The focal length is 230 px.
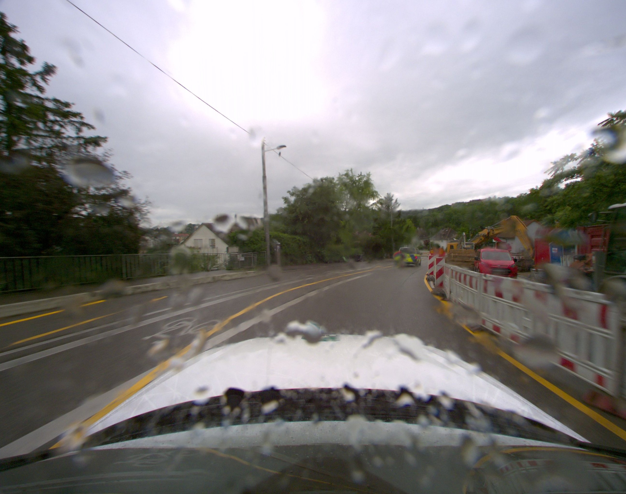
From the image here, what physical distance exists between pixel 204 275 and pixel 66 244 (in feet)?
16.3

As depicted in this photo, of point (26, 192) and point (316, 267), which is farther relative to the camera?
point (316, 267)

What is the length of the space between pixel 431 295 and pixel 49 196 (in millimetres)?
12579

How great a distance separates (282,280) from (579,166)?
13.6m

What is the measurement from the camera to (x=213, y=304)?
19.9 ft

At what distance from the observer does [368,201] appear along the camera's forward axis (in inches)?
1509

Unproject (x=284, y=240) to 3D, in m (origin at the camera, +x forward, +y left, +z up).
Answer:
(18.62, 2.62, 0.44)

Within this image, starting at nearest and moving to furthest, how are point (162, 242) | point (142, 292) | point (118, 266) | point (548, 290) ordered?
point (548, 290) → point (142, 292) → point (118, 266) → point (162, 242)

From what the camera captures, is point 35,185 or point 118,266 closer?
point 35,185

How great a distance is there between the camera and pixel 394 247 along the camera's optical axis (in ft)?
164

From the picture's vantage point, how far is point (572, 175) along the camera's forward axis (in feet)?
33.7

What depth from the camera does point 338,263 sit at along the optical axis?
24498 mm

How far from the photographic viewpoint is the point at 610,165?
8873mm

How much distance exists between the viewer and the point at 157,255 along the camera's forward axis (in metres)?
10.3

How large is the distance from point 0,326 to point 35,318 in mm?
541

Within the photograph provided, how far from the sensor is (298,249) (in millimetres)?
20262

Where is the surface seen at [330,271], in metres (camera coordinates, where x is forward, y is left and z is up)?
(14.99, -0.86, -1.67)

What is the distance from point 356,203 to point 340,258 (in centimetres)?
1342

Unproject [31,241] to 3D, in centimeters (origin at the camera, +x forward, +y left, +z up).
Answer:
(682, 832, 13)

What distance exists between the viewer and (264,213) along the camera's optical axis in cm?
1658

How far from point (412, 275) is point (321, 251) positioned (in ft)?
37.3

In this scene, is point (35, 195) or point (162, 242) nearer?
point (35, 195)

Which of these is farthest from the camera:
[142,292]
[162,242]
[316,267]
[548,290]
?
[316,267]
